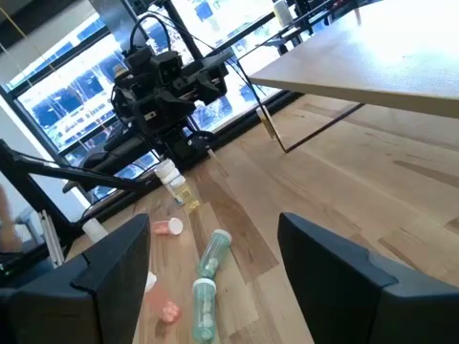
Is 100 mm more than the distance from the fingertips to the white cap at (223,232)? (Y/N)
N

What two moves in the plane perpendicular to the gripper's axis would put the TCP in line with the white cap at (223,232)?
right: 33 mm, then down: 161 mm

